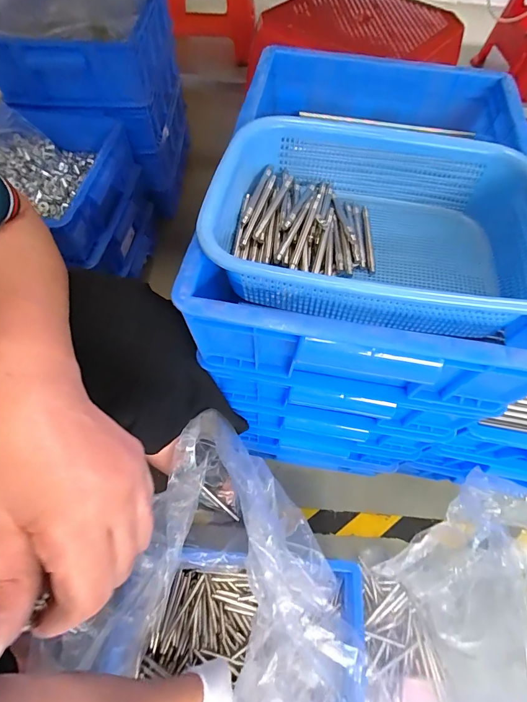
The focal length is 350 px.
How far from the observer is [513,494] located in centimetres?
57.4

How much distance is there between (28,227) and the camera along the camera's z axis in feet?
0.97

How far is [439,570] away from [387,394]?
1.378 feet

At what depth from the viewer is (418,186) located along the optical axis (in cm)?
36.7

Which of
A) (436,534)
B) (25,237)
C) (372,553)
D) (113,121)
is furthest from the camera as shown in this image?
(113,121)

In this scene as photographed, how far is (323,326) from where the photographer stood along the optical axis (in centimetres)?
25.1

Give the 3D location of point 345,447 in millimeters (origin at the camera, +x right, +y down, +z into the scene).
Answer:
(122, 141, 522)

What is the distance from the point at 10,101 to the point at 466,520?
1102 mm

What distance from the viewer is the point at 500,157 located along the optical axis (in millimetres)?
319

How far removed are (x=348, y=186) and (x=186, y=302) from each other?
249 mm

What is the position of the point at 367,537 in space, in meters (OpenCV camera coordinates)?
(0.190, 0.333, 0.640)

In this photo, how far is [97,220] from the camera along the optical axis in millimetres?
633

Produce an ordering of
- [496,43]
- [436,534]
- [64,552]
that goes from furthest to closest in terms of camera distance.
[496,43]
[436,534]
[64,552]

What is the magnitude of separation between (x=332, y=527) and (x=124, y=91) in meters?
0.92

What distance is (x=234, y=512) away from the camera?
1.971 feet

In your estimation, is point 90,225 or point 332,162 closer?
point 332,162

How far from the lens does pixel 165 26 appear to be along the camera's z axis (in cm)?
76.3

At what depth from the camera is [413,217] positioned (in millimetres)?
383

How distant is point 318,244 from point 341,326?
128 mm

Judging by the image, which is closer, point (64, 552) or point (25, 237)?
point (64, 552)

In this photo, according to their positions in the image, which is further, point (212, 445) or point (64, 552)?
point (212, 445)

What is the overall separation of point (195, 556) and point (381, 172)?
22.13 inches

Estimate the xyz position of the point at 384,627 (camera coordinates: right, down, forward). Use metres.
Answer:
(0.188, 0.426, 0.555)
